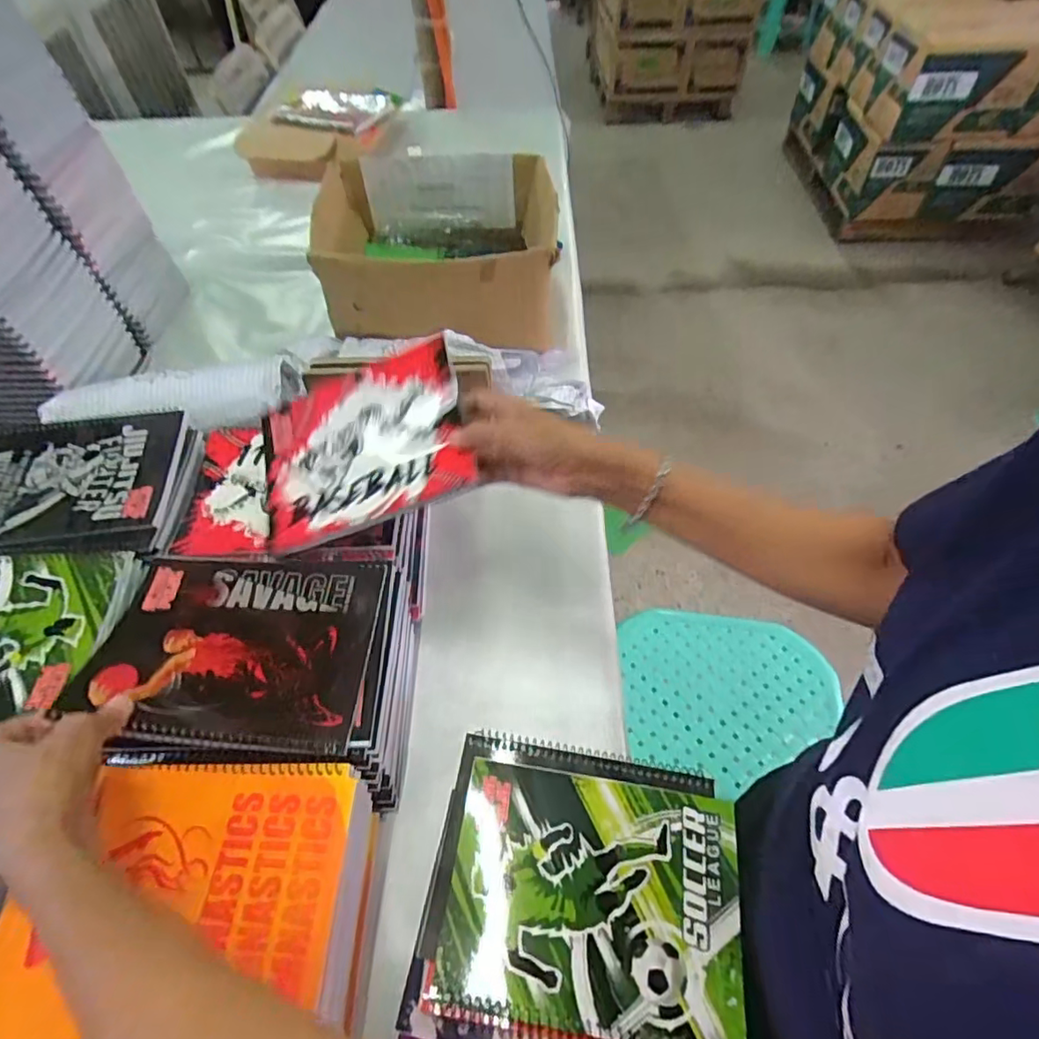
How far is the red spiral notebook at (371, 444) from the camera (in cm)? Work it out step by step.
Endpoints: (267, 489), (458, 411)
True span ≈ 17.6 cm
Span in pixels = √((458 − 267)² + (489 − 411)²) = 206 px
Focal length ≈ 570 px
Depth = focal length × true span / span in pixels = 570 × 17.6 / 206 = 48.7 cm
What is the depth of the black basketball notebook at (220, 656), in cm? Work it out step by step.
Endpoints: (63, 688), (357, 704)
True span ≈ 22.1 cm
Span in pixels = √((357 − 63)² + (704 − 688)²) = 294 px
Depth = focal length × true span / span in pixels = 570 × 22.1 / 294 = 42.8 cm
